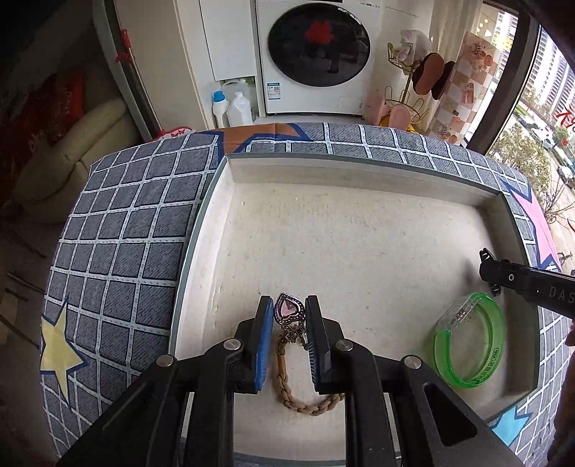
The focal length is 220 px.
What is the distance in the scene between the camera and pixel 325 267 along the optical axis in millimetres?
157

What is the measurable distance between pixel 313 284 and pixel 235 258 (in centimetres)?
6.1

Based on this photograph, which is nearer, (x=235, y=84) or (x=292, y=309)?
(x=292, y=309)

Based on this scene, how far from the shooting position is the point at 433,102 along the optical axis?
2.729 feet

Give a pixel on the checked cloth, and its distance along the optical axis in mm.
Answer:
(119, 230), 181 mm

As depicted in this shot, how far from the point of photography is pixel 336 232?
6.67 inches

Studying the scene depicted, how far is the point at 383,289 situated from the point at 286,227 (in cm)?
8.6

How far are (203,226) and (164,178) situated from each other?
0.387ft

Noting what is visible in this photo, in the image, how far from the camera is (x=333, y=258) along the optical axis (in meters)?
0.159

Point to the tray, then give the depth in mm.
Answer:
(359, 172), 174 mm

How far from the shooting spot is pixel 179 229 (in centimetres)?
17.9

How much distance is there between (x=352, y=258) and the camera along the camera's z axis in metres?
0.159

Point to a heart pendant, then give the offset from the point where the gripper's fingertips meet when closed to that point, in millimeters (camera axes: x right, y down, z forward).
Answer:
(288, 310), offset (0, 6, 5)

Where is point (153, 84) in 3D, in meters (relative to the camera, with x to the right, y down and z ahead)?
(-0.548, -0.649, 0.585)

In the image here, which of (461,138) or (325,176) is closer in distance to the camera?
(325,176)

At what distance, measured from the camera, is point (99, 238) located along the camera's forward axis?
0.177 meters

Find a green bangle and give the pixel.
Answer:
(467, 345)

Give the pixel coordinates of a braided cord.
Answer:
(306, 402)

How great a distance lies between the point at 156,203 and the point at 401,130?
11.69 inches

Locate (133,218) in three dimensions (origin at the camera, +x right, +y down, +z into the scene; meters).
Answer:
(-0.162, -0.028, 0.188)

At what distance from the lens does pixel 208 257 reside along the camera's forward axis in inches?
5.99
